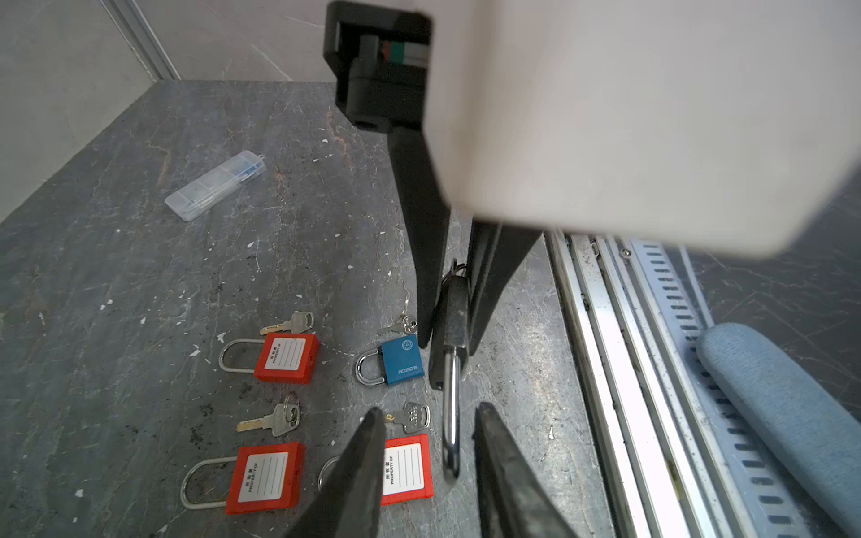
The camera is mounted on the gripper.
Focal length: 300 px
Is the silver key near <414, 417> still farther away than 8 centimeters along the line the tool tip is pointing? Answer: Yes
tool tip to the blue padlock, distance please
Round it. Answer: About 19 centimeters from the blue padlock.
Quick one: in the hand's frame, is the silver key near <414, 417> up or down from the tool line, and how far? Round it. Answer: Go 15 centimeters down.
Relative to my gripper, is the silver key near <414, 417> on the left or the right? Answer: The answer is left.
